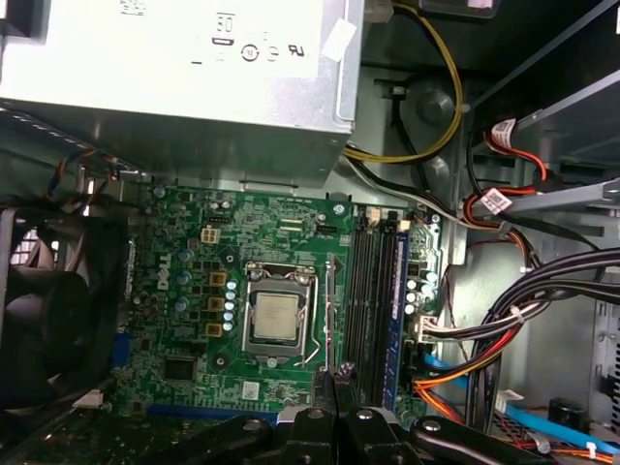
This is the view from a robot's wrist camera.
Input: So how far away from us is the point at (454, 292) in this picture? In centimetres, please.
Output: Somewhere near 30.2 centimetres.
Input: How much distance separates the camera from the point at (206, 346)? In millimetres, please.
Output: About 279 millimetres.
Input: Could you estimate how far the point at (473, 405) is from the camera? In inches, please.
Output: Approximately 9.4 inches.
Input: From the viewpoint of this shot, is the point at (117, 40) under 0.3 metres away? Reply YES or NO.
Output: YES.
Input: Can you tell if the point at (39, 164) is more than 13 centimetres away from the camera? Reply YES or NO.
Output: YES.
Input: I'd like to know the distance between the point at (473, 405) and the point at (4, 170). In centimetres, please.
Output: Just about 28.7 centimetres.
